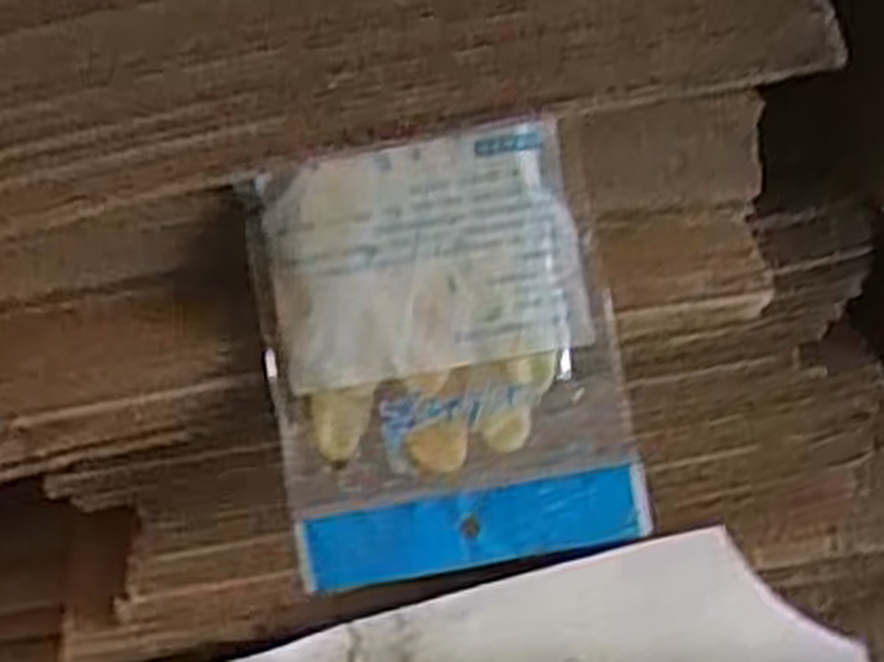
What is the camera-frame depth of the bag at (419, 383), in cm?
48.6
